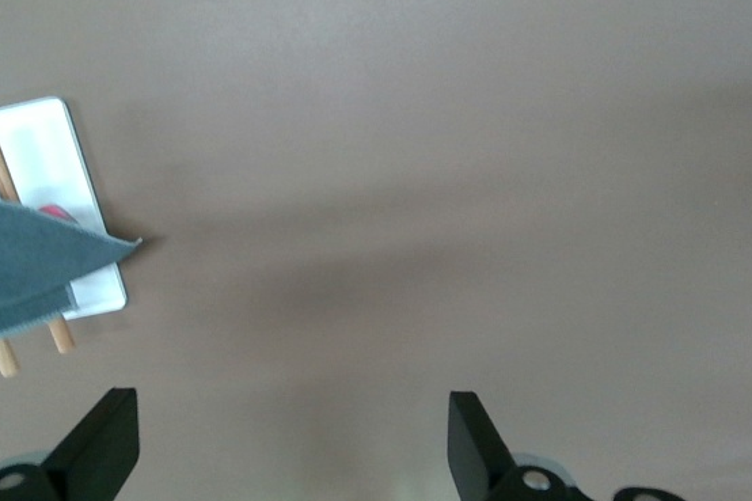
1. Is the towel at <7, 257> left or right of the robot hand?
left
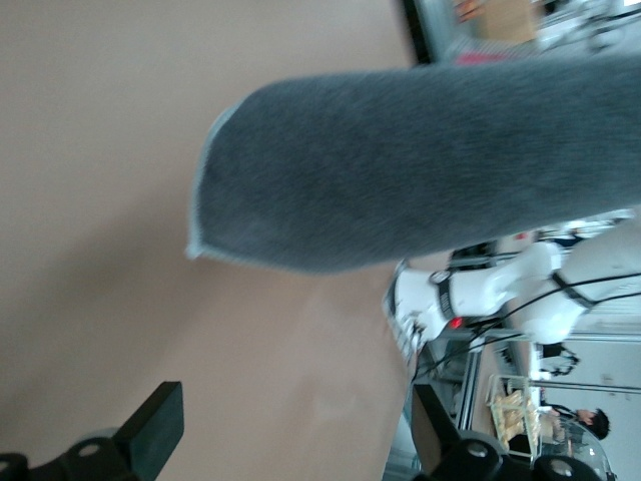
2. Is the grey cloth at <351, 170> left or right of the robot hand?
right
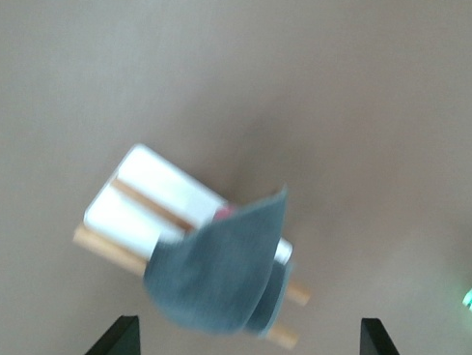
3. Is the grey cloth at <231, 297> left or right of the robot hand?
left
